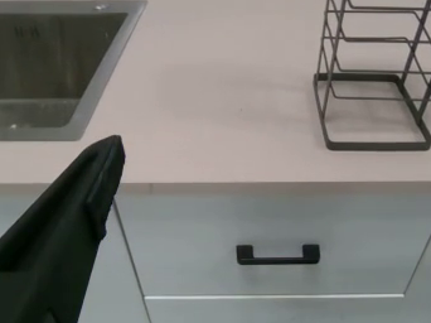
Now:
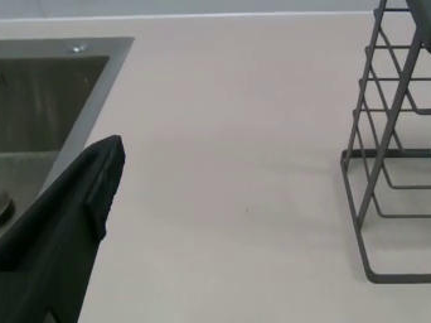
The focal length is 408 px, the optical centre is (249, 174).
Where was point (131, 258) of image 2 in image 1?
[154, 134]
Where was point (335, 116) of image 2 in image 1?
[311, 56]
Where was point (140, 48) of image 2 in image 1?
[153, 9]
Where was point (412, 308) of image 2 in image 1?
[358, 163]
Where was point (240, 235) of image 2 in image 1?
[235, 123]
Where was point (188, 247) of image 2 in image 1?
[196, 129]
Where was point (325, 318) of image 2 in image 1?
[295, 167]
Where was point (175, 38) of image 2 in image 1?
[182, 2]
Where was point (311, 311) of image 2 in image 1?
[286, 163]
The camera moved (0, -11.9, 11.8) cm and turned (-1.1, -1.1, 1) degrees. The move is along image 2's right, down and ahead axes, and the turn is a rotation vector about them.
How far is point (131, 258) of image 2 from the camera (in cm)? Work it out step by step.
In image 1: (154, 134)
Lens distortion: small
Corrected for the turn = (154, 134) rotated by (1.1, 1.1, -1) degrees = (161, 128)
Disparity in y = 128 - 258 = -130 px
Pixels from centre = 128 - 174 = -46 px
Depth = (focal length · move down - pixels from centre · move ahead) / disparity = (408 · (-11.9) - (-46) · 11.8) / (-130) = (-4855.2 - (-542.8)) / (-130) = -4312.4 / (-130) = 33.2 cm
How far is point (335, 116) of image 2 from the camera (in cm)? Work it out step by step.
In image 1: (311, 56)
Lens distortion: small
Corrected for the turn = (311, 56) rotated by (1.1, 1.1, -1) degrees = (317, 46)
Disparity in y = 46 - 116 = -70 px
Pixels from centre = 46 - 174 = -128 px
Depth = (focal length · move down - pixels from centre · move ahead) / disparity = (408 · (-11.9) - (-128) · 11.8) / (-70) = (-4855.2 - (-1510.4)) / (-70) = -3344.8 / (-70) = 47.8 cm
